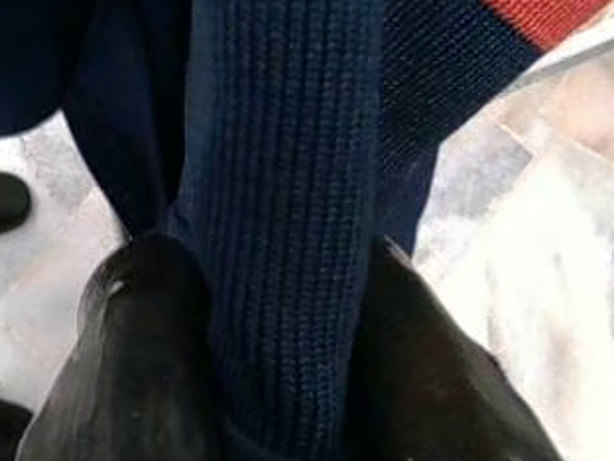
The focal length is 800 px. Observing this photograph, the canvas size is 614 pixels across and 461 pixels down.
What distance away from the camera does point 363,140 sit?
0.202 feet

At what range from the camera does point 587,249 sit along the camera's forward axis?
2.959ft

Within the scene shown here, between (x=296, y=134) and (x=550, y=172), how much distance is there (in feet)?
2.94

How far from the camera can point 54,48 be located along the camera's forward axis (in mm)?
123

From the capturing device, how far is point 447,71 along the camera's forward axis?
0.08 metres

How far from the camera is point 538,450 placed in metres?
0.06

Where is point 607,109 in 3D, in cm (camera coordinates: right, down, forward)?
(33.3, -13.5, 95.1)

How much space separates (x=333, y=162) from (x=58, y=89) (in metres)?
0.08

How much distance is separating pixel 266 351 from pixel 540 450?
0.02 meters

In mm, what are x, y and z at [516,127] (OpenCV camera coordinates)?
(227, -113, 920)

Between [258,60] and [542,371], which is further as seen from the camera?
[542,371]

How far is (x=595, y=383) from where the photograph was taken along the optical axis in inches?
34.12

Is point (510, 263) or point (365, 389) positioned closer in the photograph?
point (365, 389)

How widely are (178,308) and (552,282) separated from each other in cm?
86.0

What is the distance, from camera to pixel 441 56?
3.11 inches

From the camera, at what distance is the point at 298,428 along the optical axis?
6.3cm

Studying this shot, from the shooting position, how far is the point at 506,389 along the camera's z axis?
0.222 feet

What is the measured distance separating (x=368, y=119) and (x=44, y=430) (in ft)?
0.12

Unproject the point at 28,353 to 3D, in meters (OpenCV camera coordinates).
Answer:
(-0.268, 0.118, 0.727)
